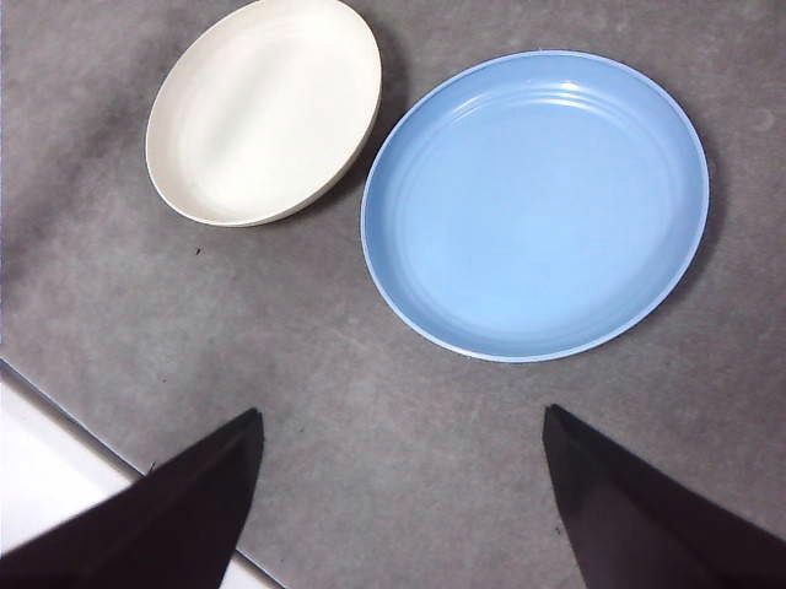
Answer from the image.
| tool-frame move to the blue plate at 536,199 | 0.082 meters to the right; 0.002 meters up; 0.236 meters forward |
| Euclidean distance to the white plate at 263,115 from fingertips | 0.375 meters |
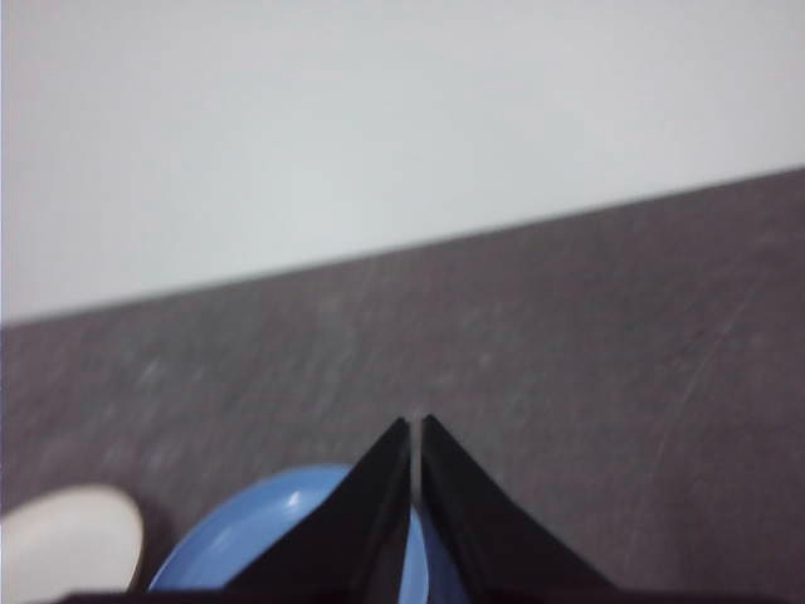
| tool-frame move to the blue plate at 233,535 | 0.134 meters to the left; 0.244 meters down; 0.228 meters forward |
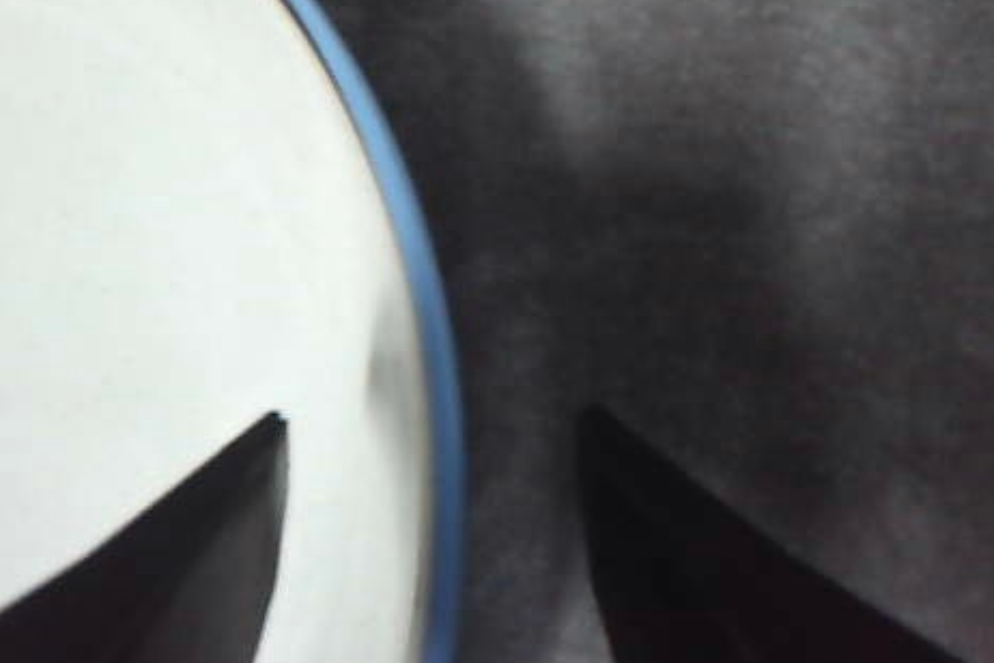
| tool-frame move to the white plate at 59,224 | 0.060 meters to the left; 0.014 meters up; 0.040 meters forward |
